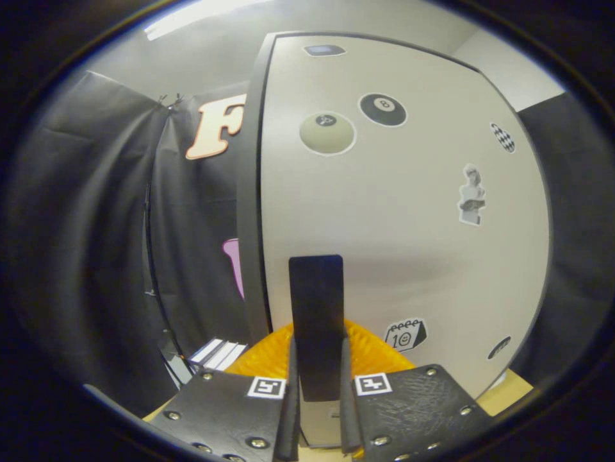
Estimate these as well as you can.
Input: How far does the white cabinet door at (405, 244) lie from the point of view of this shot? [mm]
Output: around 134 millimetres
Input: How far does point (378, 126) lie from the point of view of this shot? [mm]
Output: around 137 millimetres
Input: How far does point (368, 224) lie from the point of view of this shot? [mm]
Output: around 134 millimetres
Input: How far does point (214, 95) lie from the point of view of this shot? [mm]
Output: around 596 millimetres
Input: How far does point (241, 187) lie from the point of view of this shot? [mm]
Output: around 131 millimetres
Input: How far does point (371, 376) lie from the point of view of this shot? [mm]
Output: around 60 millimetres
